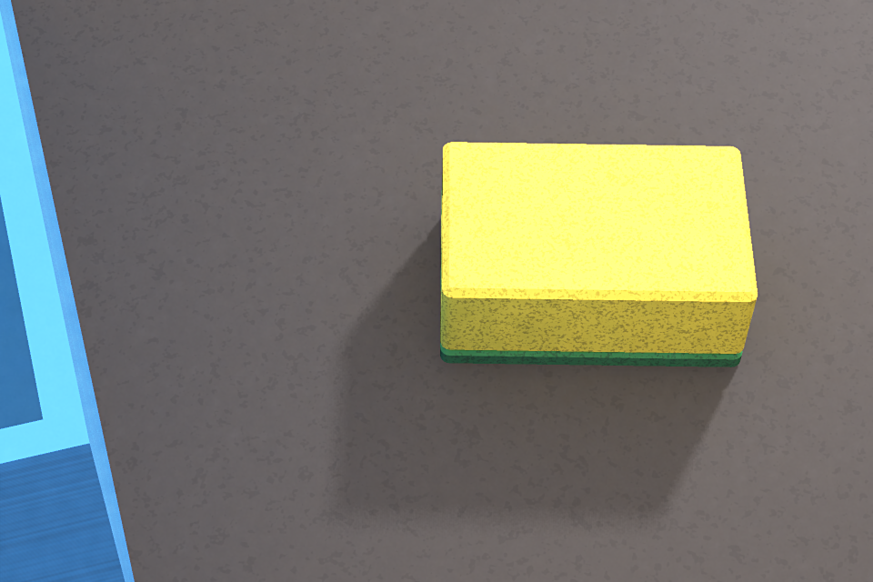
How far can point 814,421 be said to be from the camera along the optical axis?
21.04 inches

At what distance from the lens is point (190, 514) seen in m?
0.513

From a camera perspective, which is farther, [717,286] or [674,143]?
[674,143]

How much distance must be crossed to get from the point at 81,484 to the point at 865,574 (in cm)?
25.2

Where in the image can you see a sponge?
(595, 255)

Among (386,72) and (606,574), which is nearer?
(606,574)

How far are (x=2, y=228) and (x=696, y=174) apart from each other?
213mm

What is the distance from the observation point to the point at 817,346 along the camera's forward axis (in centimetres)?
55.0

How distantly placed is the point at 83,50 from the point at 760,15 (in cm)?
23.1

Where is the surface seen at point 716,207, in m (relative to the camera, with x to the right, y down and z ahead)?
(0.082, -0.024, 0.536)

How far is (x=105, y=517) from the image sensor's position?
348 millimetres

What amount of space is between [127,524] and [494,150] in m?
0.153

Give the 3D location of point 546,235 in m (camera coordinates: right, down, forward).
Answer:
(0.032, -0.016, 0.528)

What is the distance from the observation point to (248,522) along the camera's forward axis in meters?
0.511

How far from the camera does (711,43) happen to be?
0.625 meters

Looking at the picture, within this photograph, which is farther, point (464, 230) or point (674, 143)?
point (674, 143)

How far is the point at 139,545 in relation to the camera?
50.7 centimetres

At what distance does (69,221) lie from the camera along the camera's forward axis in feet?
1.884
